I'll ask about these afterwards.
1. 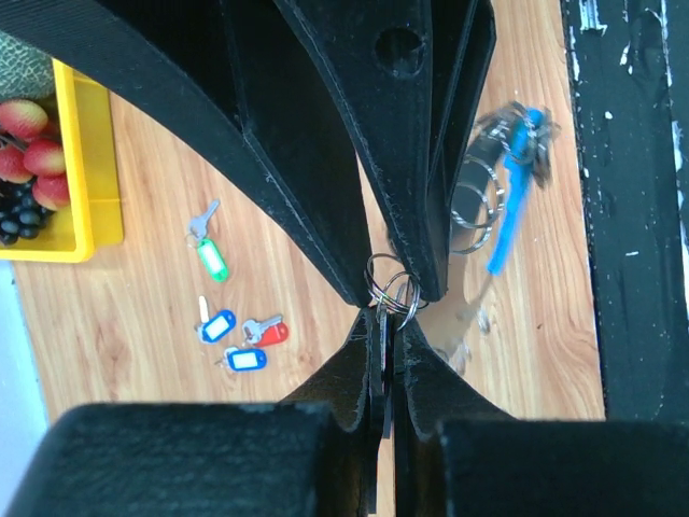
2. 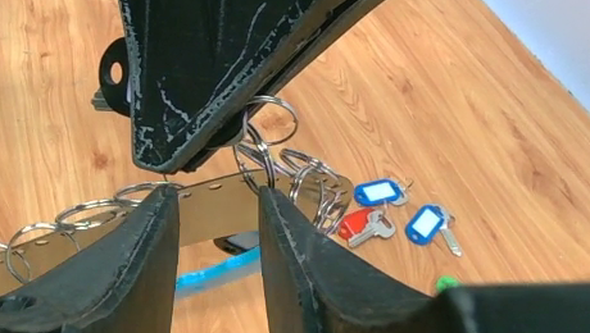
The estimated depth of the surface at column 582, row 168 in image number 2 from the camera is 63.5 centimetres.
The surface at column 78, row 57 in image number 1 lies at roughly 8.2 centimetres from the camera.
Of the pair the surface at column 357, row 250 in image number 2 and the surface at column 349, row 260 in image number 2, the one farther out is the surface at column 357, row 250 in image number 2.
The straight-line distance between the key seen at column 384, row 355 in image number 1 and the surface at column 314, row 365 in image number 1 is 38.5 centimetres.
